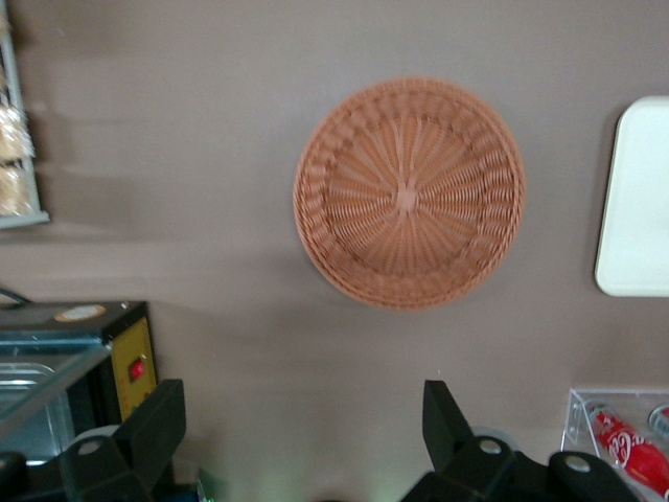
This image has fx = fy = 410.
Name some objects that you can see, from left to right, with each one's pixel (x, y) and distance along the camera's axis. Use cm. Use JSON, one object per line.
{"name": "plastic-wrapped snack", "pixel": [15, 198], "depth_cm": 55.7}
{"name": "black yellow toaster oven", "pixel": [68, 369], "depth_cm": 45.0}
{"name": "round wicker basket", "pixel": [410, 194], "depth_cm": 55.8}
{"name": "white tray", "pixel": [632, 259], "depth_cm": 56.4}
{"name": "clear plastic container", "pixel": [633, 407], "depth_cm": 61.2}
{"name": "red Coca-Cola bottle", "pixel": [639, 457], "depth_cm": 50.0}

